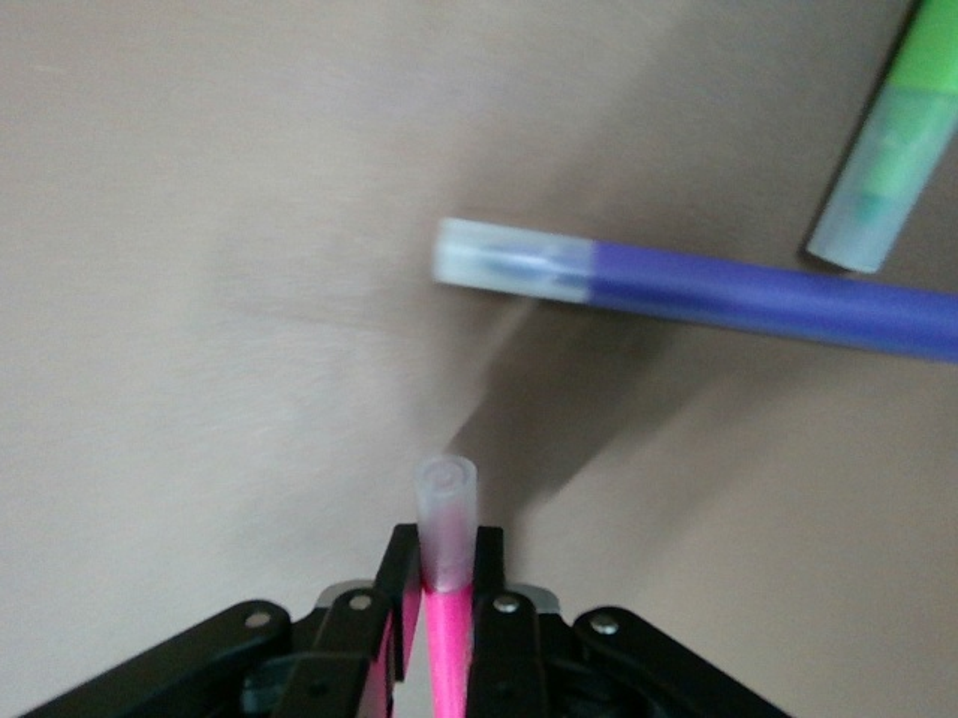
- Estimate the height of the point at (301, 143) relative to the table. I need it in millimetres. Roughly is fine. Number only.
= 0
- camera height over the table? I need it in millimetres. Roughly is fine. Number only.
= 141
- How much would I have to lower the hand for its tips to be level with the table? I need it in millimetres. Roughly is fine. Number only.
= 26
